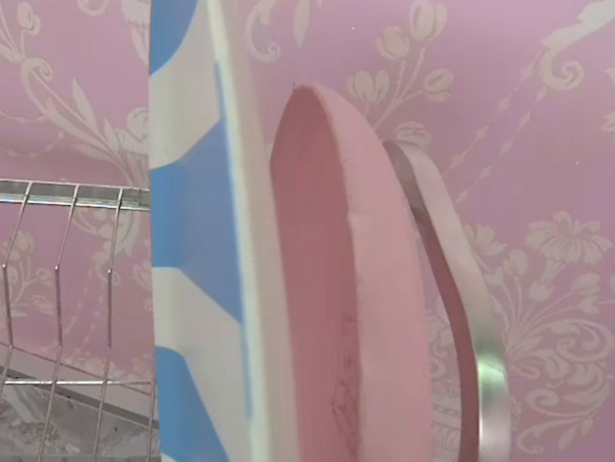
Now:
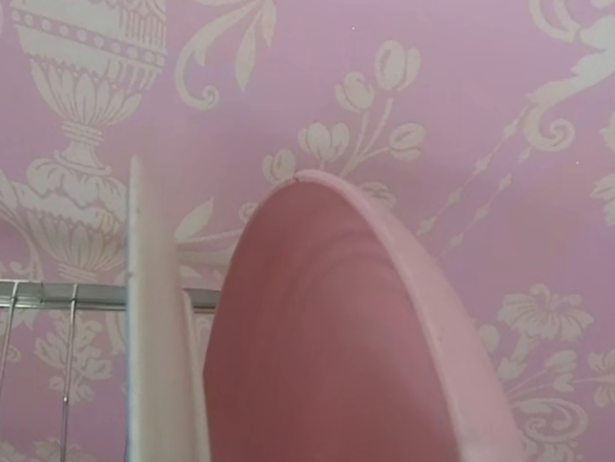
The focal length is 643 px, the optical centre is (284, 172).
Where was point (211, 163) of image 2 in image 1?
[275, 108]
